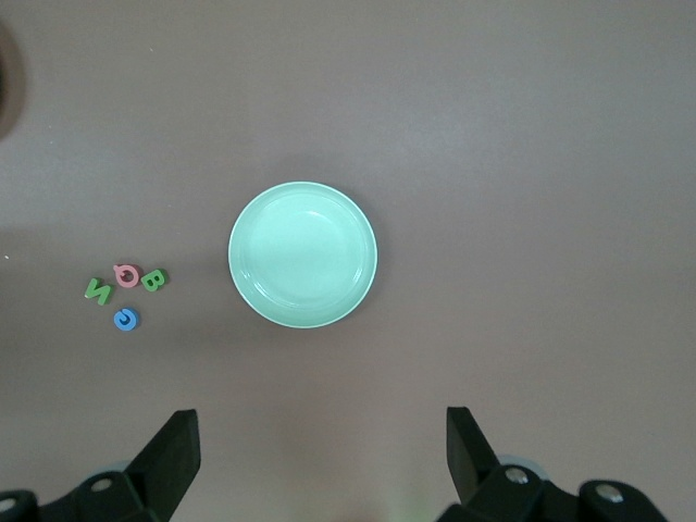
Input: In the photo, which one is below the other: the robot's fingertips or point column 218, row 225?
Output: The robot's fingertips
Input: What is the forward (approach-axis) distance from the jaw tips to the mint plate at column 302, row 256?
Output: 16.7 in
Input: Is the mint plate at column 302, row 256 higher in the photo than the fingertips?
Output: Yes
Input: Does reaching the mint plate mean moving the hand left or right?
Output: Left
